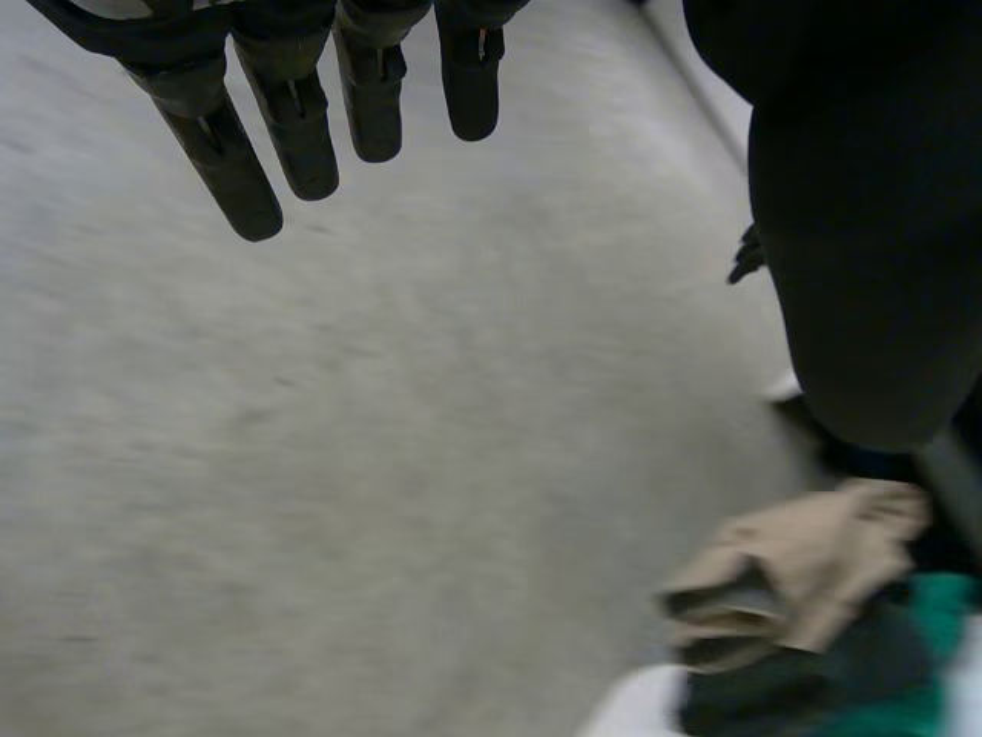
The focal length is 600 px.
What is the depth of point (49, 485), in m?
0.560
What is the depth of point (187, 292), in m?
0.732
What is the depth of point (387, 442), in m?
0.815
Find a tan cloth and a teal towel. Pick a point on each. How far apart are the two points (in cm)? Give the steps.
Tan cloth: pixel (789, 571), depth ≈ 49.8 cm
Teal towel: pixel (942, 602), depth ≈ 54.3 cm
Gap in the image plane ≈ 16.8 cm
Depth gap = 54.3 − 49.8 = 4.5 cm
Straight-line distance = √(gap in the image plane² + depth gap²) = √(16.8² + 4.5²) = 17.4 cm
